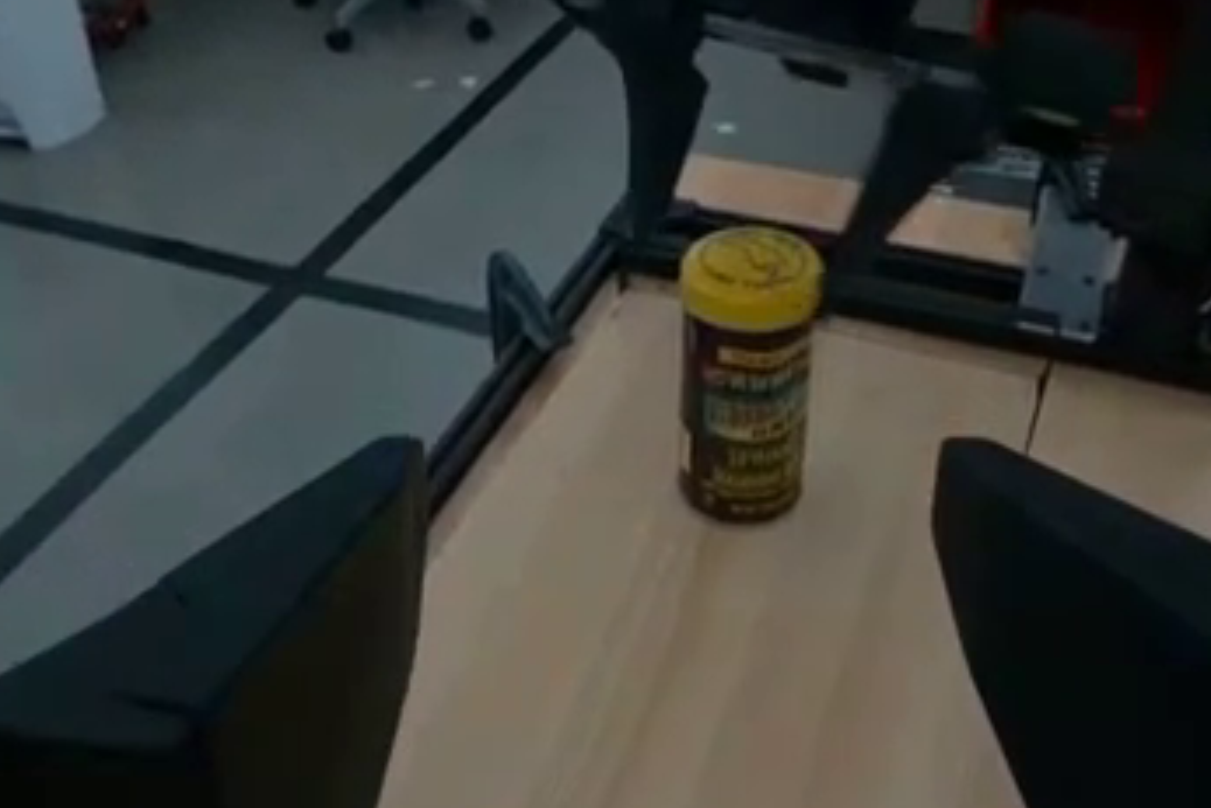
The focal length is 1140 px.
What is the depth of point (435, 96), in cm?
289.5
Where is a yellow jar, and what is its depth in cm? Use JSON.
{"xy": [750, 372], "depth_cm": 40.0}
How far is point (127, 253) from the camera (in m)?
2.337
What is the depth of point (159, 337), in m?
2.097
